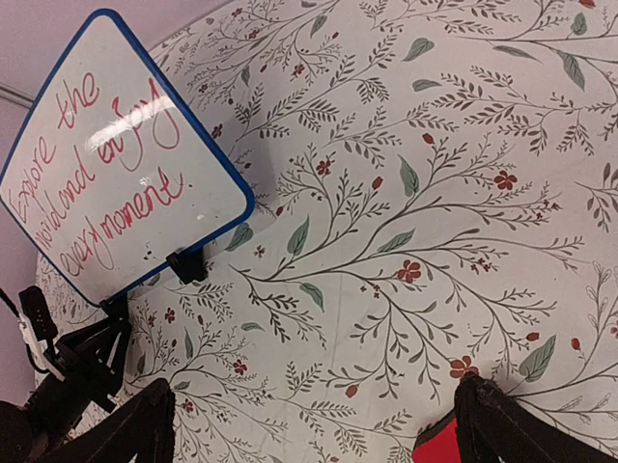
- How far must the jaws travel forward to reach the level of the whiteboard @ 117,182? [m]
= 0.184
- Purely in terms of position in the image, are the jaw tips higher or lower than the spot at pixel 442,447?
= higher
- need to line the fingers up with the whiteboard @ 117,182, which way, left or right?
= left
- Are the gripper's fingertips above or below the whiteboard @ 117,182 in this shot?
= below
